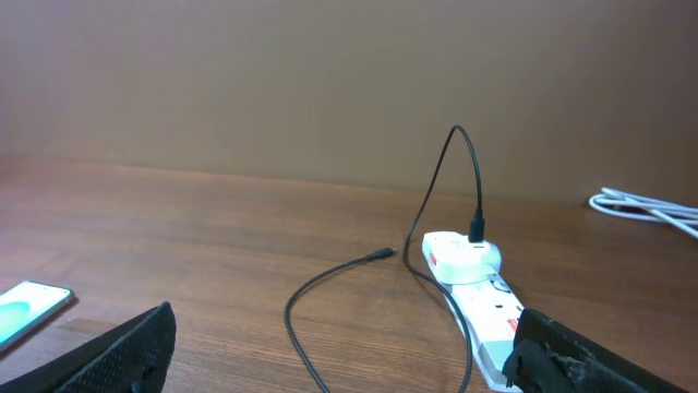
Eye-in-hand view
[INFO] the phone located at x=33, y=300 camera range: 0.348 m.
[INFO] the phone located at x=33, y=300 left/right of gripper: Left.
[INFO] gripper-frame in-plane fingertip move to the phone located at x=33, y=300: Left by 0.312 m, then down by 0.169 m.
